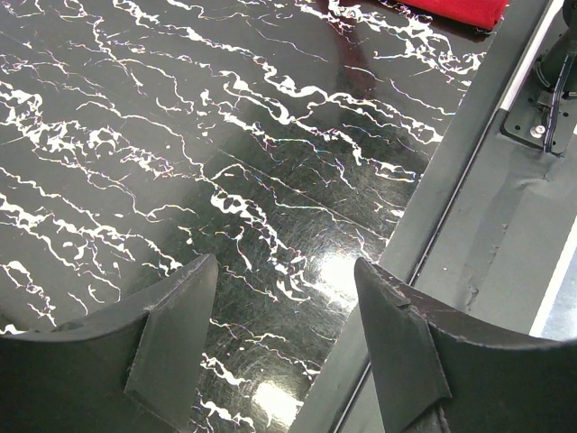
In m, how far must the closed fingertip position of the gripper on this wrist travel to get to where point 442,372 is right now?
0.09

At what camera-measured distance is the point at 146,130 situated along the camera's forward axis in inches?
17.61

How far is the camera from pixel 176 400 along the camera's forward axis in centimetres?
10.0

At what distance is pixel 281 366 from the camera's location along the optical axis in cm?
36.2

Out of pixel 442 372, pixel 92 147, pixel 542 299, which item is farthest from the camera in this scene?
pixel 92 147

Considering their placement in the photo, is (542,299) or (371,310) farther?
(542,299)

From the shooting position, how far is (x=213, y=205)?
0.41m

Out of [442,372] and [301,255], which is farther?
[301,255]

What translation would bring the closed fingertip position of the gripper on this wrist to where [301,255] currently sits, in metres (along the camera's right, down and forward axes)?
(0.015, 0.020, 0.241)

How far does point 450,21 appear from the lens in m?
0.45

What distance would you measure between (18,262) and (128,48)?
0.31m

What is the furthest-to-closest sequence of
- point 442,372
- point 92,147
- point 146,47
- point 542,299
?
point 146,47 → point 92,147 → point 542,299 → point 442,372

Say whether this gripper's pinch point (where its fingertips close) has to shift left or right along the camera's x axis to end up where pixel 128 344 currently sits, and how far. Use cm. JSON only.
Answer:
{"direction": "left", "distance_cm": 3.1}

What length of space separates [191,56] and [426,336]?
19.45 inches

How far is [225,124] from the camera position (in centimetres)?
44.0

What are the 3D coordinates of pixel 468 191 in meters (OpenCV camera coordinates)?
(0.200, -0.032, 0.392)

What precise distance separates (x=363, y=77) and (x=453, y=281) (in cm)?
26.8

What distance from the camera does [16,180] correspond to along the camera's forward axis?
44.4 centimetres

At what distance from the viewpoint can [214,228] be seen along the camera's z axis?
0.41 meters

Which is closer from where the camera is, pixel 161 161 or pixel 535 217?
pixel 535 217

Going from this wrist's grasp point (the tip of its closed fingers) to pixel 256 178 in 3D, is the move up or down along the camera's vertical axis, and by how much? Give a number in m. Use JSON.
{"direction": "up", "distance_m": 0.069}

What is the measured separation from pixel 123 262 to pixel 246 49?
1.032ft

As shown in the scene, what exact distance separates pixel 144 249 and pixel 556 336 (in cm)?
44.4

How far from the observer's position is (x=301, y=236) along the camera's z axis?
1.297 feet

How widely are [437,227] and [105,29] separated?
1.716 feet

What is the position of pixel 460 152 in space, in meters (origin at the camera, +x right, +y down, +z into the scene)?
(0.199, -0.079, 0.407)

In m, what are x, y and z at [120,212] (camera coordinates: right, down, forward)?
(-0.204, -0.009, 0.421)
